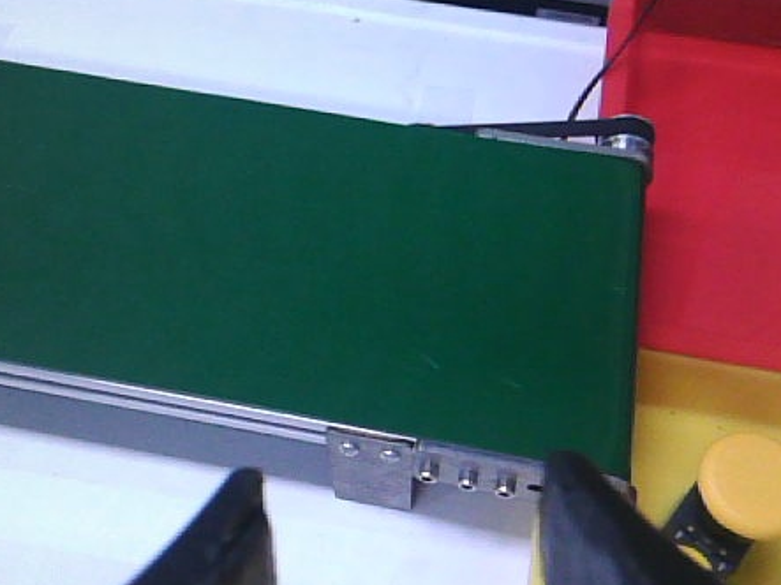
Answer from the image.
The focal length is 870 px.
how far left-right is the yellow button @ (751, 483) relative to the hand
I need it in millimeters. -> right: 118 mm
Tell me the along-axis distance from the gripper's tips to the yellow button @ (751, 483). I need it in millimeters. -> 162 mm
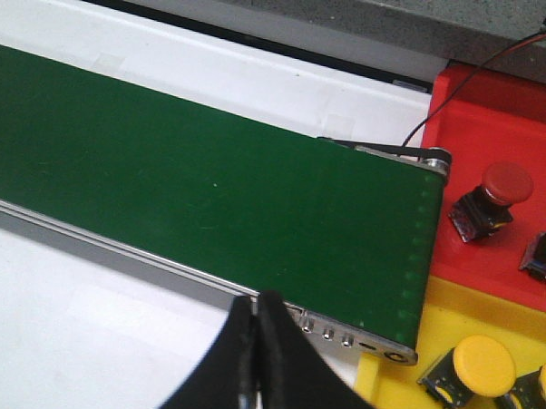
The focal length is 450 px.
how far left-right is the yellow tray @ (458, 312) relative to the hand
I need it in millimeters. -> right: 167 mm
Tell me the along-axis distance from the gripper's tips to the red button @ (508, 183). I need it in millimeters. -> 241 mm
